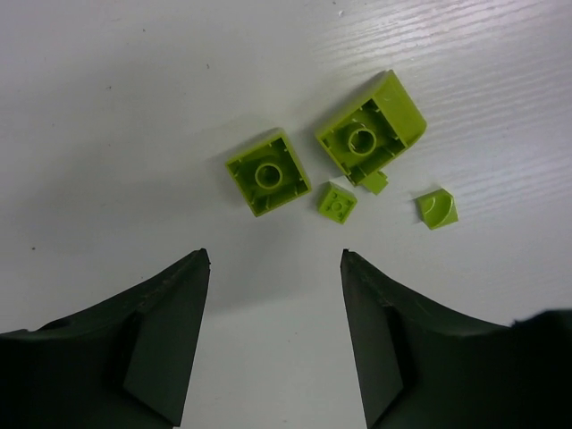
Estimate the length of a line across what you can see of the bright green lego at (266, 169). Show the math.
True size ≈ 3.1 cm
Edges: (254, 147), (285, 202)
Size in pixels = √((285 − 254)² + (202 − 147)²) = 63 px
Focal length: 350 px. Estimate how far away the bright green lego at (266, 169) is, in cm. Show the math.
Depth = focal length × true size / size in pixels = 350 × 3.1 / 63 = 17.2 cm
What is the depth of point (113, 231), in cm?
20.4
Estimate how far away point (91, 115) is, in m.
0.178
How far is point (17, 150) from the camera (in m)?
0.185
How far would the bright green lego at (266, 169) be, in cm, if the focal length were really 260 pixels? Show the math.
Depth = focal length × true size / size in pixels = 260 × 3.1 / 63 = 12.8 cm
